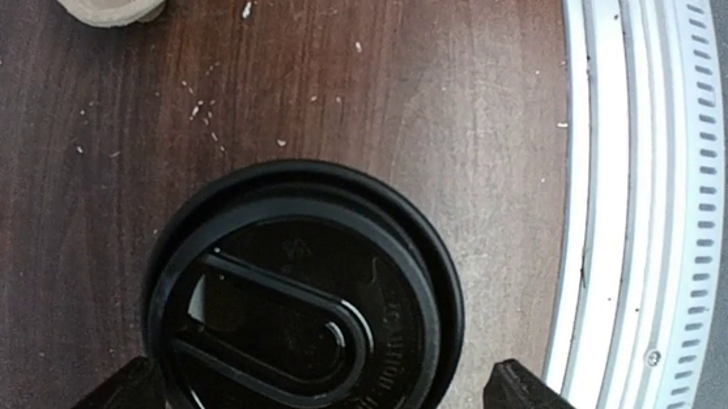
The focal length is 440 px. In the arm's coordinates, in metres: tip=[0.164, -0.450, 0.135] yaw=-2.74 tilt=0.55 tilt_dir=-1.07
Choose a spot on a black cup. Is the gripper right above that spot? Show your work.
Black cup: pixel (302, 318)
Where the gripper would land: (326, 385)
Gap right in the image ≈ -0.006 m
Gap up in the image ≈ 0.018 m
Image right, in the arm's axes = (cos(yaw), sin(yaw)) = (cos(-2.74), sin(-2.74)) = (-0.920, -0.391)
Image up, in the arm's axes = (-sin(yaw), cos(yaw)) = (0.391, -0.920)
Move = gap right × image right + gap up × image up = -0.006 × (-0.920, -0.391) + 0.018 × (0.391, -0.920) = (0.013, -0.014) m
New position = tip + move = (0.164, -0.450) + (0.013, -0.014) = (0.177, -0.464) m
Length of the move = √(0.013² + (-0.014)²) = 0.019 m
Lined up (within 0.02 m)? 0.019 < 0.02, so yes
